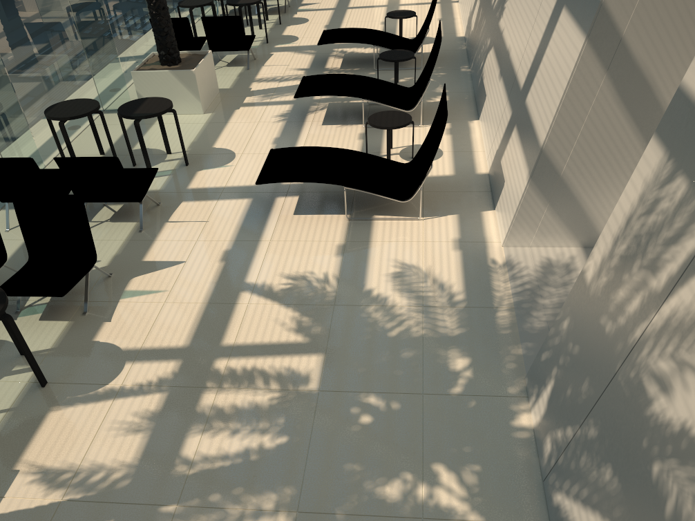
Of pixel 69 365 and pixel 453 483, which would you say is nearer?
pixel 453 483

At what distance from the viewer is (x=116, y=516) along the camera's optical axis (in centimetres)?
377

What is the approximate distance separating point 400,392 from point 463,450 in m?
0.73

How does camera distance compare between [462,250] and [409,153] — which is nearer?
[462,250]

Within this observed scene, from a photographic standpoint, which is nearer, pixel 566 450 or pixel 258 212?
pixel 566 450

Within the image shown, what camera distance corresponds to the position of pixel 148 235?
6897 millimetres

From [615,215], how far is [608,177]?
7.25 feet

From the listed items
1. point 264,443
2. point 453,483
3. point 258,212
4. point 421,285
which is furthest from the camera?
point 258,212

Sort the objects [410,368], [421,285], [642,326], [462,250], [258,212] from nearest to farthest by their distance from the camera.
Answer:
[642,326], [410,368], [421,285], [462,250], [258,212]

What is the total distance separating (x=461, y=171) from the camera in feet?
25.7

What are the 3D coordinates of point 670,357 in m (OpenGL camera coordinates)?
(1.53, -0.45, -2.81)

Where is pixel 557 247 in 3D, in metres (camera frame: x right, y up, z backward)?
(2.14, 0.13, -6.27)

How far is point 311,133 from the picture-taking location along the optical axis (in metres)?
9.13

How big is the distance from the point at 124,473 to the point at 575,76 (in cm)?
480

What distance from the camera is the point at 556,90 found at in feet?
18.8

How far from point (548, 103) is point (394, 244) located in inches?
76.2

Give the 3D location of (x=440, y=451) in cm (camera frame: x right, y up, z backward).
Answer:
(66, -134, -411)

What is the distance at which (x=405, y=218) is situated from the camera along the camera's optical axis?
689 centimetres

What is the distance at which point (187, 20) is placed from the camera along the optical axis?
37.5 ft

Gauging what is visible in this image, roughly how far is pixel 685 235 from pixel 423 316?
8.83 feet

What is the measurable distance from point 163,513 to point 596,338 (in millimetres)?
2990

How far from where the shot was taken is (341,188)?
764 centimetres

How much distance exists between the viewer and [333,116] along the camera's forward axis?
9649 mm
